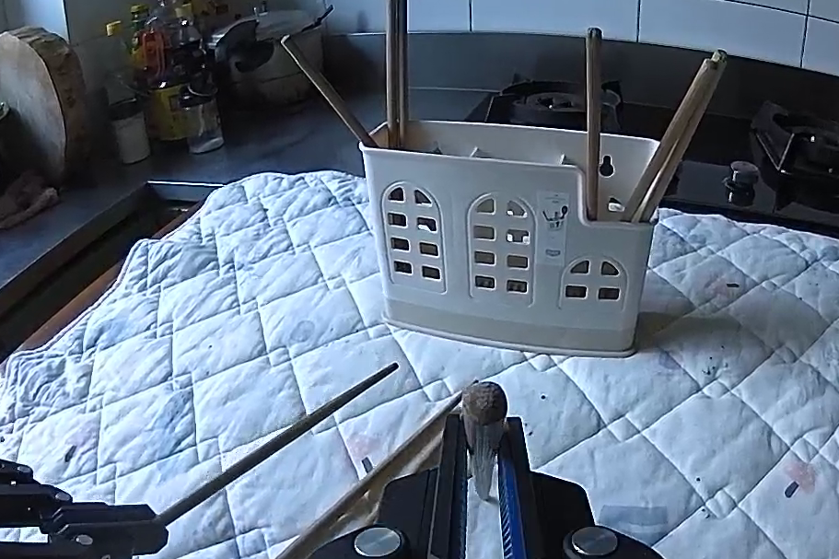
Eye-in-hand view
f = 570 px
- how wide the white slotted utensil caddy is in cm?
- About 18.5cm.
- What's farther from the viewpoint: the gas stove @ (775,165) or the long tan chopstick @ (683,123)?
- The gas stove.
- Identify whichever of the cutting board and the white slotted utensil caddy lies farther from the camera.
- The cutting board.
